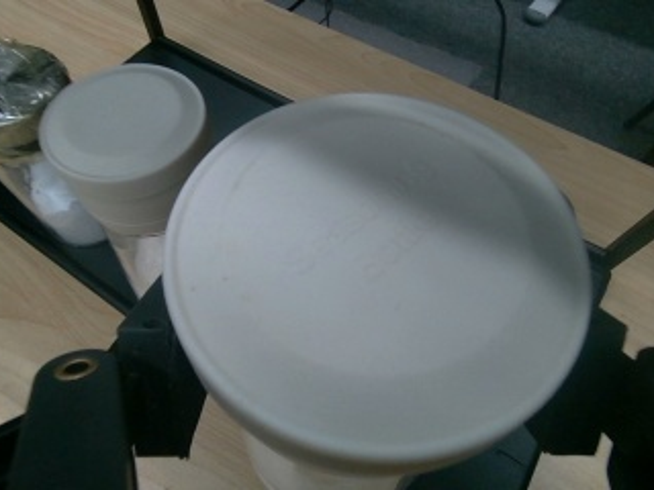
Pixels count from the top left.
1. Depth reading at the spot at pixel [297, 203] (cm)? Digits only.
7.4
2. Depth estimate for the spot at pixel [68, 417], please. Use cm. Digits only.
5.5
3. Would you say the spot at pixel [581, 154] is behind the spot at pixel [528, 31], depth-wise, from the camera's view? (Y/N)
N
